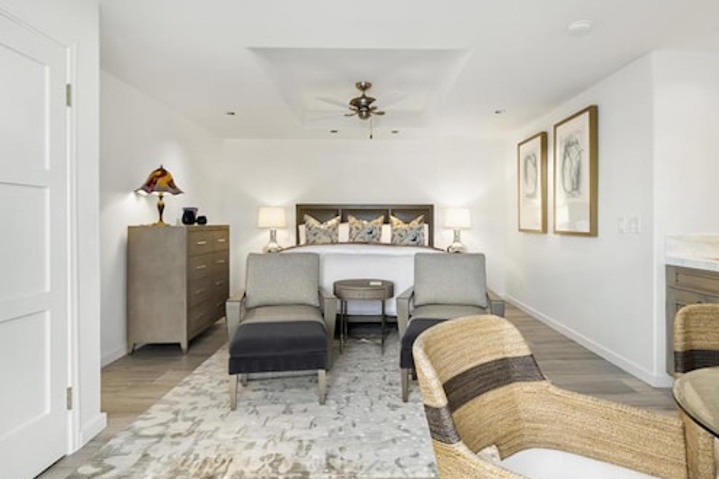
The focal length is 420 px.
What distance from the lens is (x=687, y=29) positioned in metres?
2.54

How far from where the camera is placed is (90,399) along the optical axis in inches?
93.8

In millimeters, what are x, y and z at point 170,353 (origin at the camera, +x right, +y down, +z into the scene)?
(-1707, 1034, 3931)

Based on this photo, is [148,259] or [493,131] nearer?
[148,259]

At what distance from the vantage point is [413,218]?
643 centimetres

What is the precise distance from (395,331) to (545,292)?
1861mm

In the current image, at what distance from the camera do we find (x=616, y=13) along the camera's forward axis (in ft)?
7.68

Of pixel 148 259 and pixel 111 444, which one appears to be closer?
pixel 111 444

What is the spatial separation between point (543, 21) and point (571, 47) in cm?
52

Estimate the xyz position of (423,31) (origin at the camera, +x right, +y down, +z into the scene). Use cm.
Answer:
(42, -135, 264)

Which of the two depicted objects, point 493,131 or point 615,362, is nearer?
point 615,362

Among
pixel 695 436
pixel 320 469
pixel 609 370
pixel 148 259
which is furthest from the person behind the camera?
pixel 148 259

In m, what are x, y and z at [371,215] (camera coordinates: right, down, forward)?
(0.20, -0.38, 6.48)

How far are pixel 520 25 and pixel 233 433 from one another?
298 cm

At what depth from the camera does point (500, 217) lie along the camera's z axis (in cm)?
638

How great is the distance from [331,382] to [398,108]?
145 inches

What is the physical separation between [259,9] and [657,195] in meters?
2.99

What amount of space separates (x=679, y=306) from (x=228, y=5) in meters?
3.48

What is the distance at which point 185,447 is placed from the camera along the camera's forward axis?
2.27 meters

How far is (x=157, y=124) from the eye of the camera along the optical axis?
4.45 m

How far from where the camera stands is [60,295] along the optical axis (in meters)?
2.16

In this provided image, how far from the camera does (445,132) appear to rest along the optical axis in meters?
5.82

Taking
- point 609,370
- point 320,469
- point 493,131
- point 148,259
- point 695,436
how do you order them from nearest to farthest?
point 695,436, point 320,469, point 609,370, point 148,259, point 493,131
